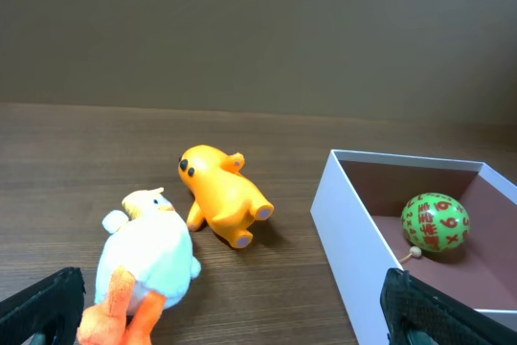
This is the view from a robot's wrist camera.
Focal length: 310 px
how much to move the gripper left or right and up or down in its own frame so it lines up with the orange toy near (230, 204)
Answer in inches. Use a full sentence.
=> The sideways and vertical offset from the gripper's axis to the orange toy near (230, 204) is 0.1 in to the left and 3.5 in down.
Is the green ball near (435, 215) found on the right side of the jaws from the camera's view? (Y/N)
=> Y
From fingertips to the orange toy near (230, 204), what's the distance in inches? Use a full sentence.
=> Measured at the fingertips, my distance to the orange toy near (230, 204) is 8.3 in.
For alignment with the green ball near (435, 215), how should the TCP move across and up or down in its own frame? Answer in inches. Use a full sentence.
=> Aligning the claw with the green ball near (435, 215) in the gripper's own frame takes 8.3 in to the right and 4.3 in down.
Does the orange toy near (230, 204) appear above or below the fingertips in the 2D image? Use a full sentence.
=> In the 2D image, the orange toy near (230, 204) is above the fingertips.
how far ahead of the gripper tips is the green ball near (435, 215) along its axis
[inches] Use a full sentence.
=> Moving straight along its axis, the tool tip reaches the level of the green ball near (435, 215) after 7.9 in.
